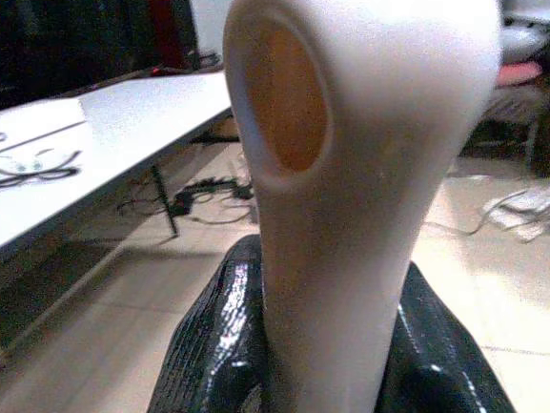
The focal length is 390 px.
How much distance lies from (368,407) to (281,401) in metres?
0.015

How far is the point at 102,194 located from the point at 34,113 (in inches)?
16.82

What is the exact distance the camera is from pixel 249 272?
0.232ft

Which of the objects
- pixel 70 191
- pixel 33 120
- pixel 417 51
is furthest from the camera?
pixel 33 120

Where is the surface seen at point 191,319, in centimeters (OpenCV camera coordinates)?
(-1.5, 2.0, 6.8)

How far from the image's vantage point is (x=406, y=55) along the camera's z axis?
0.053 meters

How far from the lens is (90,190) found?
1.697ft

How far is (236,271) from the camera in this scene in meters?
0.072

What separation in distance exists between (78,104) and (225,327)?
3.218ft

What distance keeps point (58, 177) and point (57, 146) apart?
218 millimetres

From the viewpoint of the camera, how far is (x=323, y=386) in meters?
0.060

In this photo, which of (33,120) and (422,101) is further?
(33,120)

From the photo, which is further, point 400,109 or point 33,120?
point 33,120

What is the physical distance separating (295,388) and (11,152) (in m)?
0.877

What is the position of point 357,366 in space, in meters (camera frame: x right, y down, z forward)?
(0.013, 0.025, 0.059)

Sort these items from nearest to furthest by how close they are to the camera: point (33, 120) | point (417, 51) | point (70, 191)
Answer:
point (417, 51)
point (70, 191)
point (33, 120)

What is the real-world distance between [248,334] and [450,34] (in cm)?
5.3

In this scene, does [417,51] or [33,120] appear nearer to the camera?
[417,51]

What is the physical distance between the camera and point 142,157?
61.7 centimetres

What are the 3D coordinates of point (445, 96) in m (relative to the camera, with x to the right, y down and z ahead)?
(0.025, -0.016, 0.056)

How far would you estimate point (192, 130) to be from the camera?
0.743 m

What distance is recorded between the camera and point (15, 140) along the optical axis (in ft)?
2.608

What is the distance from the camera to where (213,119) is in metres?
0.814
